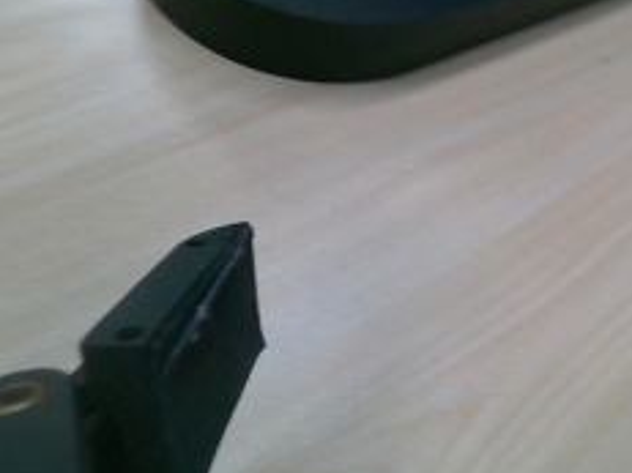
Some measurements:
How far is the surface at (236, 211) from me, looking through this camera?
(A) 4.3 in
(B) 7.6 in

B

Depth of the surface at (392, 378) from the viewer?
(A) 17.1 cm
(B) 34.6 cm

A

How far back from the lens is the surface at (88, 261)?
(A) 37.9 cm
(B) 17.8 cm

B

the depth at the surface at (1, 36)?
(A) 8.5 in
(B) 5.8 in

A

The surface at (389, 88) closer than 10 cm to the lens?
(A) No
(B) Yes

A

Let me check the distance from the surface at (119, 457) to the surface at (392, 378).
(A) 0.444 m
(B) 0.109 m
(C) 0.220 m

B

